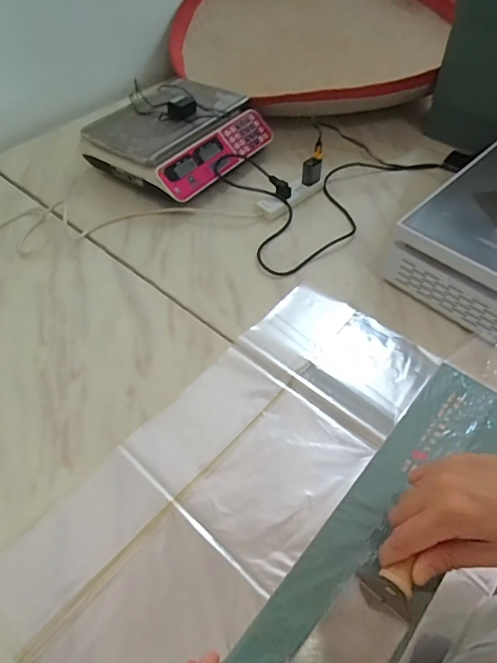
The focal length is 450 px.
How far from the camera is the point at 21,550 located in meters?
0.578

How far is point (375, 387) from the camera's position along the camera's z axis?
2.333 ft

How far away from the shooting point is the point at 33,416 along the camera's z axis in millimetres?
698

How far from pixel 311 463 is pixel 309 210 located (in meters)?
0.582

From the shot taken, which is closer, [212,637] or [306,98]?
[212,637]

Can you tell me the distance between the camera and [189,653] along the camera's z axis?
1.700ft

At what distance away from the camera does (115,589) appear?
55.2cm

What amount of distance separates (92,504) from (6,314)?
0.413 meters

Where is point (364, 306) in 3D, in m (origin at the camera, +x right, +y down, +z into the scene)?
(0.213, -0.046, 0.835)

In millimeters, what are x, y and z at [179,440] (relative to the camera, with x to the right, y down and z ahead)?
(-101, 161, 665)

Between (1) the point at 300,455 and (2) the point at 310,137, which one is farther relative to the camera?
(2) the point at 310,137

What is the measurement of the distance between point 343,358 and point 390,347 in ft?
0.289

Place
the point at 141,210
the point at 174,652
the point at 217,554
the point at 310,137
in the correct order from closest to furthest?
the point at 174,652 < the point at 217,554 < the point at 141,210 < the point at 310,137

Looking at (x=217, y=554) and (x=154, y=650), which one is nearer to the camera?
(x=154, y=650)

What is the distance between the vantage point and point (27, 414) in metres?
0.701

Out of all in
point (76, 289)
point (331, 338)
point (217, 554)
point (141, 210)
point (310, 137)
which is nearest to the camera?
point (217, 554)

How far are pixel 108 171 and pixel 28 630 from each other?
2.858 feet

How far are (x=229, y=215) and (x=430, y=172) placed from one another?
0.495 meters

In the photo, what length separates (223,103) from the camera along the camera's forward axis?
1036 mm

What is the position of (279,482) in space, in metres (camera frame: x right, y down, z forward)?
(0.043, 0.208, 0.625)

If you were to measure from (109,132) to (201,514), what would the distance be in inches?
32.44

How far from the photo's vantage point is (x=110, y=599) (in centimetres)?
54.6

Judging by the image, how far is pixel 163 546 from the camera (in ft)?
1.906
